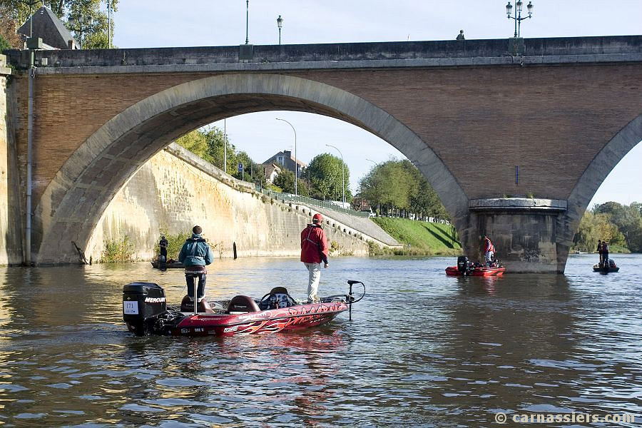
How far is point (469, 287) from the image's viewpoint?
24172 mm

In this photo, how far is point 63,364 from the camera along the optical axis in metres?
9.93

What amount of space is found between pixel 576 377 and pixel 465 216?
2031 centimetres

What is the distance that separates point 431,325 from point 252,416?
7.19 meters

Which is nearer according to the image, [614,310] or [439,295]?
[614,310]

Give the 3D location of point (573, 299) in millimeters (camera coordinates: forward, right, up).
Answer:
(19766, 5875, -1997)

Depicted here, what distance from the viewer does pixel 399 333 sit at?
13148 millimetres

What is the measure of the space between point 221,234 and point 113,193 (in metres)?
19.2

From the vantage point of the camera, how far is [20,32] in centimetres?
4194

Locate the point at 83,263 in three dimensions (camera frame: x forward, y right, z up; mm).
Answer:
(37094, -10341, -2161)

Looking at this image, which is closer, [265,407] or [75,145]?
[265,407]

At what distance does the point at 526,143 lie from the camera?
2917 cm

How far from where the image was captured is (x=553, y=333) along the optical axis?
1338cm

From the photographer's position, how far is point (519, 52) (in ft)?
95.8

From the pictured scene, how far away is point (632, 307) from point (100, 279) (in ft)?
51.1

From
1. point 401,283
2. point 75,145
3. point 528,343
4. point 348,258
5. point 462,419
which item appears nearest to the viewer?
point 462,419

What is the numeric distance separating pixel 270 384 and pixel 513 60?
74.0 ft

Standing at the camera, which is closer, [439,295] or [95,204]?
[439,295]

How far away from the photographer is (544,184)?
2912 centimetres

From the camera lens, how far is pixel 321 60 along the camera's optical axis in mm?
30438

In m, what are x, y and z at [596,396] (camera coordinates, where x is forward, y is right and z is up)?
(8.45, 2.74, -1.82)

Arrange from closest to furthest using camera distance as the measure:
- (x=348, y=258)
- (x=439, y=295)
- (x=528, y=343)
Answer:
(x=528, y=343) → (x=439, y=295) → (x=348, y=258)

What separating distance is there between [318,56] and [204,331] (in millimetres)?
19784
